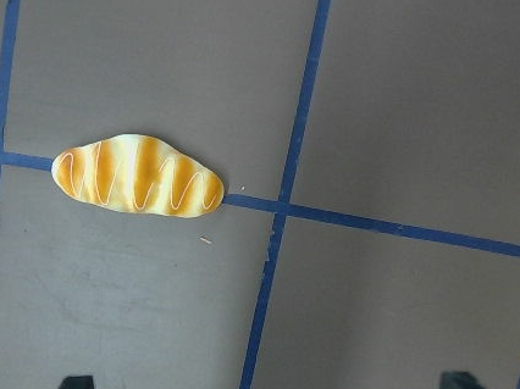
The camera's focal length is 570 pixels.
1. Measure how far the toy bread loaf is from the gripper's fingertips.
about 30.3 centimeters
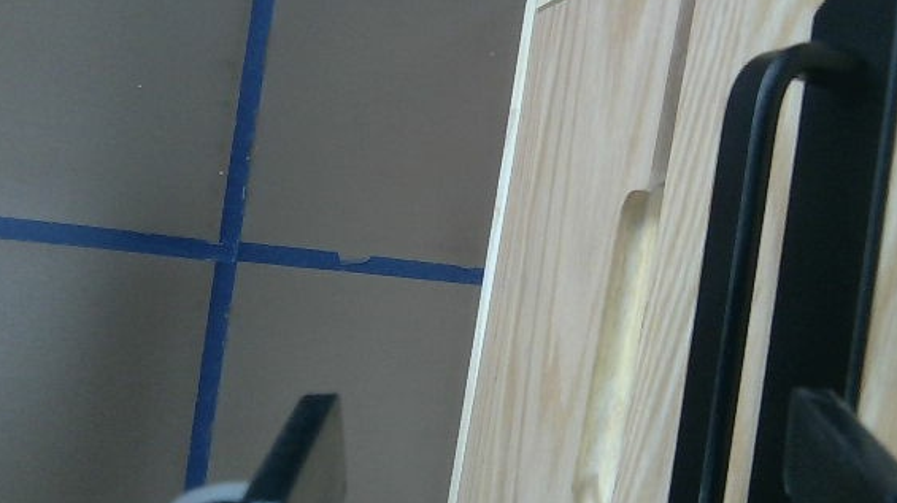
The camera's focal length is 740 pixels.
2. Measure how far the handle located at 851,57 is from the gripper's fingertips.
about 10.9 centimeters
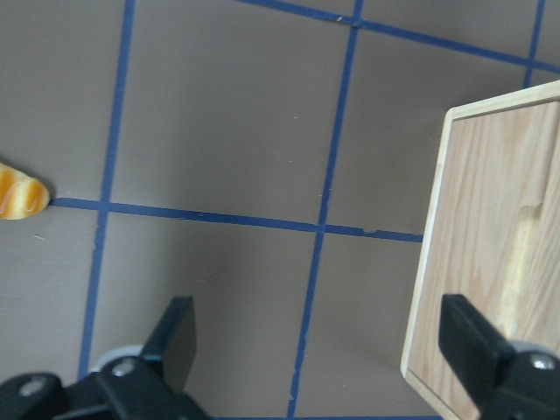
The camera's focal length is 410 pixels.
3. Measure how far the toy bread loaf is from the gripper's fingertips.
about 34.6 centimeters
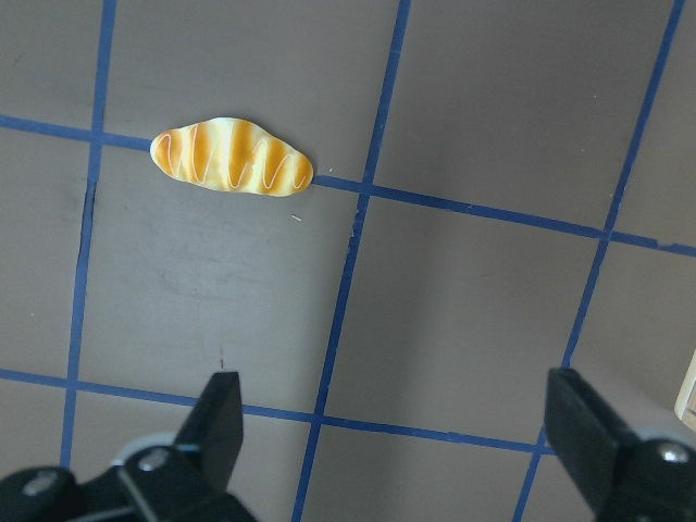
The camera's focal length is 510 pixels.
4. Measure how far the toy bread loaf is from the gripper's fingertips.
about 30.7 centimeters
